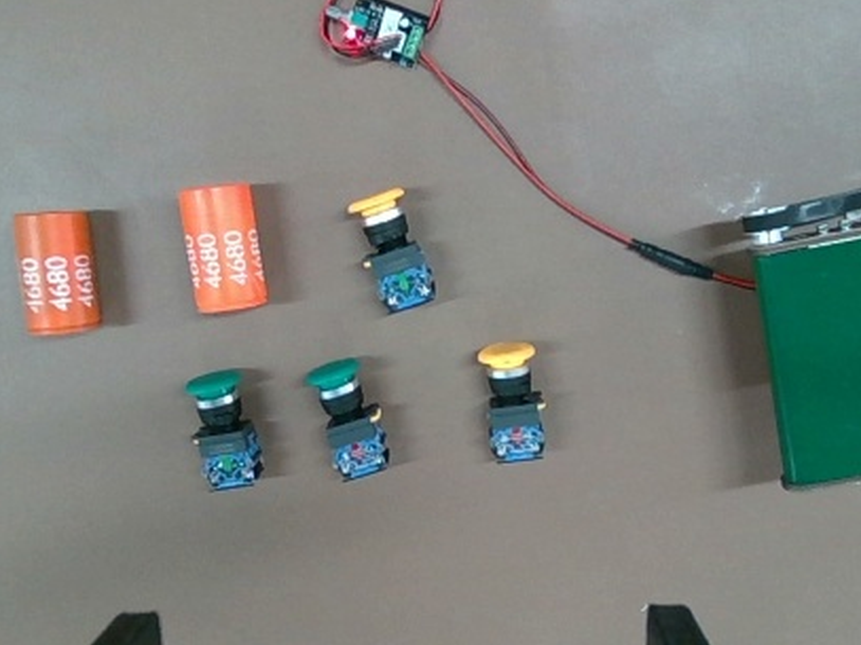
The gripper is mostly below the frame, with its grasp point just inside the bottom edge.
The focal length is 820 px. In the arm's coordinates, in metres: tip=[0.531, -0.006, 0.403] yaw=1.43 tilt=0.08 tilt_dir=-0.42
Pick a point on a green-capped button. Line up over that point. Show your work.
Green-capped button: pixel (335, 373)
Spot straight below the gripper: (459, 310)
Gap right in the image ≈ -0.084 m
Gap up in the image ≈ -0.037 m
Image right, in the arm's axes = (cos(yaw), sin(yaw)) = (cos(1.43), sin(1.43)) = (0.140, 0.990)
Image up, in the arm's axes = (-sin(yaw), cos(yaw)) = (-0.990, 0.140)
Move = gap right · image right + gap up · image up = -0.084 · (0.140, 0.990) + (-0.037) · (-0.990, 0.140) = (0.025, -0.088) m
Target = tip + move = (0.531, -0.006) + (0.025, -0.088) = (0.556, -0.094) m
Length of the move = √(0.025² + (-0.088)²) = 0.091 m
Already lined up (within 0.02 m)? 0.091 ≥ 0.02, so no
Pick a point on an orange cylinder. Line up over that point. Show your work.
Orange cylinder: pixel (216, 214)
Spot straight below the gripper: (459, 310)
Gap right in the image ≈ -0.154 m
Gap up in the image ≈ 0.071 m
Image right, in the arm's axes = (cos(yaw), sin(yaw)) = (cos(1.43), sin(1.43)) = (0.140, 0.990)
Image up, in the arm's axes = (-sin(yaw), cos(yaw)) = (-0.990, 0.140)
Move = gap right · image right + gap up · image up = -0.154 · (0.140, 0.990) + 0.071 · (-0.990, 0.140) = (-0.092, -0.143) m
Target = tip + move = (0.531, -0.006) + (-0.092, -0.143) = (0.439, -0.149) m
Length of the move = √((-0.092)² + (-0.143)²) = 0.170 m
Already lined up (within 0.02 m)? 0.170 ≥ 0.02, so no
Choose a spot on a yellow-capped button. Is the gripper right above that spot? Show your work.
Yellow-capped button: pixel (381, 201)
Spot straight below the gripper: (459, 310)
Gap right in the image ≈ -0.048 m
Gap up in the image ≈ 0.077 m
Image right, in the arm's axes = (cos(yaw), sin(yaw)) = (cos(1.43), sin(1.43)) = (0.140, 0.990)
Image up, in the arm's axes = (-sin(yaw), cos(yaw)) = (-0.990, 0.140)
Move = gap right · image right + gap up · image up = -0.048 · (0.140, 0.990) + 0.077 · (-0.990, 0.140) = (-0.083, -0.037) m
Target = tip + move = (0.531, -0.006) + (-0.083, -0.037) = (0.448, -0.043) m
Length of the move = √((-0.083)² + (-0.037)²) = 0.091 m
Lined up (within 0.02 m)? 0.091 ≥ 0.02, so no
